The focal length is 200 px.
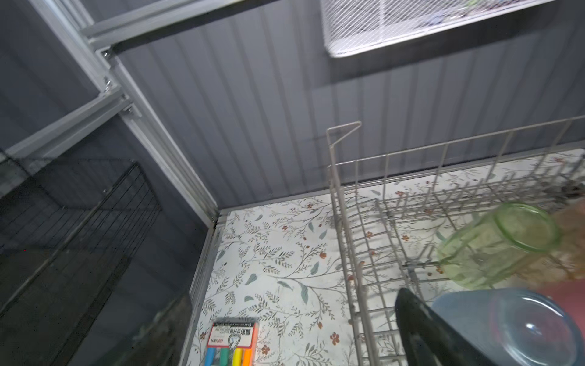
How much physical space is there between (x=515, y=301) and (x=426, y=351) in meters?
0.207

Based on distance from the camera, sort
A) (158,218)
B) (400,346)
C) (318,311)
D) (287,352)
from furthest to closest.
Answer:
1. (158,218)
2. (318,311)
3. (287,352)
4. (400,346)

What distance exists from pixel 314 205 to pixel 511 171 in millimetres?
490

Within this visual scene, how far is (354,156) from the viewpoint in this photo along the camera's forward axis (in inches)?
22.35

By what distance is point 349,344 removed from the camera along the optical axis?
0.350 metres

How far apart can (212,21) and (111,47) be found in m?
0.201

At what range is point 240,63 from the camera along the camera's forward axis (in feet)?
1.379

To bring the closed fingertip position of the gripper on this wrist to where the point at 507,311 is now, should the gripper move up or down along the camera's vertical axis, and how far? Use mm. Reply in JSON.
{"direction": "down", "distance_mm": 62}

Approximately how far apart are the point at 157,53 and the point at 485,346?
0.643 m

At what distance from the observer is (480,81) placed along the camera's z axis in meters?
0.444

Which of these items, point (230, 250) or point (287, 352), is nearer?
point (287, 352)

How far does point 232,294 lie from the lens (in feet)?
1.516

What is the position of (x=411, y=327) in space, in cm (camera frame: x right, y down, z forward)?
(4.7, 5.3, 8.1)

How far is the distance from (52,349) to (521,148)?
36.66 inches

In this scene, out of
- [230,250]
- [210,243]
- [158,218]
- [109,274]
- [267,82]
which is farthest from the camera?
[210,243]

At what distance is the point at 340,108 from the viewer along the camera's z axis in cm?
48.0

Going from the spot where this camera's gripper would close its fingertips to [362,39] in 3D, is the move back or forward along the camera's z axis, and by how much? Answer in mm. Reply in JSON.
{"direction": "forward", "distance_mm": 189}

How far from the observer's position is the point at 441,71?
0.430 metres

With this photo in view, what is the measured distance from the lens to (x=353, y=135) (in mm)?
527

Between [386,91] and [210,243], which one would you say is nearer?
[386,91]

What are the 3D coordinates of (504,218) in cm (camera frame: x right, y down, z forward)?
(25.3, 4.0, 24.5)

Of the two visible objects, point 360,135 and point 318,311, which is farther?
point 360,135

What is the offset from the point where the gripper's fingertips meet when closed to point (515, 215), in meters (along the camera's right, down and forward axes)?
(0.268, -0.015, 0.151)

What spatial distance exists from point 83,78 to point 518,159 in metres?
0.977

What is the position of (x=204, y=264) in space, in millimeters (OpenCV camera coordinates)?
(-246, 211, 570)

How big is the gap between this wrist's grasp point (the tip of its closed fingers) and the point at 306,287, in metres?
0.375

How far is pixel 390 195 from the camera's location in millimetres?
543
